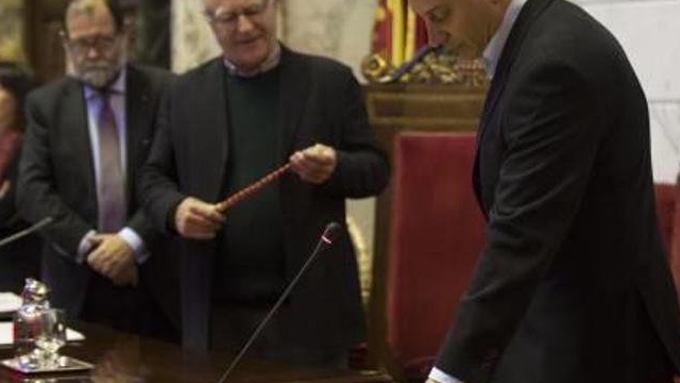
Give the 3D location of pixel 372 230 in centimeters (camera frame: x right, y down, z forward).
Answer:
(12, 14, 671)

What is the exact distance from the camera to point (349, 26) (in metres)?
7.07

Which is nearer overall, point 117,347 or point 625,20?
point 117,347

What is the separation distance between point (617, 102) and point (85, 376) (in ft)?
4.42

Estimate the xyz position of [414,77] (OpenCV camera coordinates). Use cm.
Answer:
(24, -37, 581)

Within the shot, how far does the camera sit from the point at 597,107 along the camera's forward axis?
2778 mm

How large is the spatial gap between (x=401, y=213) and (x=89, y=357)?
160 centimetres

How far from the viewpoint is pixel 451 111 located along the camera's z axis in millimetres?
5761

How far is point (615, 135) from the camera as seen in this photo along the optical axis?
111 inches

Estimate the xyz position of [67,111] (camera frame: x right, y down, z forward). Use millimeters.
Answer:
(-738, -217, 4927)

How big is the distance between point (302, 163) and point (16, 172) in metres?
1.96

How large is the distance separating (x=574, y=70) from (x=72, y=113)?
7.85ft

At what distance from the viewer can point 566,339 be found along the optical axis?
287 centimetres

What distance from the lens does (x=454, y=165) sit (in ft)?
17.3

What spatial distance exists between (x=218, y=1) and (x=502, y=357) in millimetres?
1679

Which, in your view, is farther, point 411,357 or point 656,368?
point 411,357

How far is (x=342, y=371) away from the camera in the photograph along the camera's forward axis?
3.69 metres

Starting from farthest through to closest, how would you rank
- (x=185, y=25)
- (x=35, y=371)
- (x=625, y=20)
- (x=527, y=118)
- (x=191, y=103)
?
(x=185, y=25)
(x=625, y=20)
(x=191, y=103)
(x=35, y=371)
(x=527, y=118)

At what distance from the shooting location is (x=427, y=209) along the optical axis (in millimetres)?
5293

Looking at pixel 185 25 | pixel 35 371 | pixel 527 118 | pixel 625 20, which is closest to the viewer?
pixel 527 118

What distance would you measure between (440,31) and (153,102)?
80.7 inches

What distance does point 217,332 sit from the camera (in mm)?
4372

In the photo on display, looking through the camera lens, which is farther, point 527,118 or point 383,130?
point 383,130
